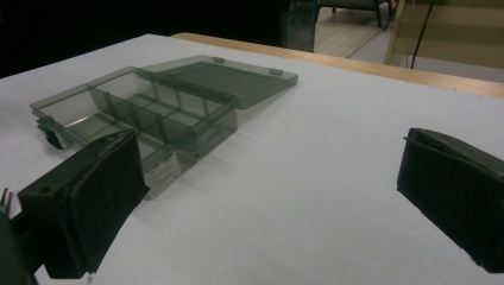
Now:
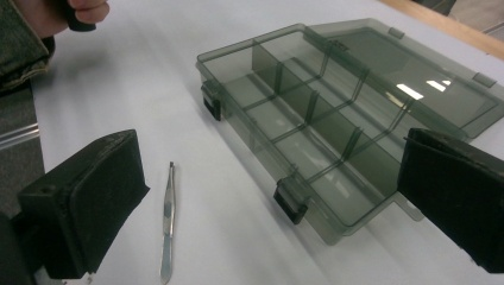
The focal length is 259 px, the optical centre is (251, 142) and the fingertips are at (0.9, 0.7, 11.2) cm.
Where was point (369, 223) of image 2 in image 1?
[181, 178]
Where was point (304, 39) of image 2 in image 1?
[140, 78]
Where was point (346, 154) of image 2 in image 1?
[170, 141]
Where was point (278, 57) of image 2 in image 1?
[121, 96]
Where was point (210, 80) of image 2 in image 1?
[43, 118]
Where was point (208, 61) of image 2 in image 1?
[45, 107]
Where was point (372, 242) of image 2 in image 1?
[185, 189]
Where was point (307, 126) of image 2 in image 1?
[141, 133]
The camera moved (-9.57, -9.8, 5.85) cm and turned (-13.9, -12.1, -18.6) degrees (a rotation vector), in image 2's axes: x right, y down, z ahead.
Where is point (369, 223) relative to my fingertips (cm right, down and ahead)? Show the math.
In image 1: (181, 178)
Lens distortion: small
With the camera's turn undone = (181, 178) rotated by (13.9, 12.1, 18.6) degrees = (239, 101)
Shift in x = 239 - 369 = -130 px
Pixels from centre = 239 - 251 = -12 px
Depth = (focal length × move right - pixels from centre × move ahead) / shift = (259 × (-9.57) - (-12) × 5.85) / (-130) = (-2478.63 - (-70.2)) / (-130) = -2408.43 / (-130) = 18.5 cm
Right of the camera = (x - centre x) × depth / focal length = (369 - 251) × 18.5 / 259 = 8.4 cm
Down from the camera = (y - centre y) × depth / focal length = (223 - 142) × 18.5 / 259 = 5.8 cm
Offset = (right, down, depth) - fingertips = (8.4, 5.8, 18.5) - (0.9, 0.7, 11.2) = (7.5, 5.1, 7.3) cm
Between the fingers? no
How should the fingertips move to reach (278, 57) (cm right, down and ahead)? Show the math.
In image 1: (121, 96)
Lens distortion: small
With the camera's turn undone = (121, 96) rotated by (13.9, 12.1, 18.6) degrees = (206, 2)
Shift in x = 206 - 278 = -72 px
Pixels from centre = 206 - 251 = -45 px
Depth = (focal length × move right - pixels from centre × move ahead) / shift = (259 × (-9.57) - (-45) × 5.85) / (-72) = (-2478.63 - (-263.25)) / (-72) = -2215.38 / (-72) = 30.8 cm
Right of the camera = (x - centre x) × depth / focal length = (278 - 251) × 30.8 / 259 = 3.2 cm
Down from the camera = (y - centre y) × depth / focal length = (57 - 142) × 30.8 / 259 = -10.1 cm
Offset = (right, down, depth) - fingertips = (3.2, -10.1, 30.8) - (0.9, 0.7, 11.2) = (2.3, -10.8, 19.6) cm
Between the fingers? no
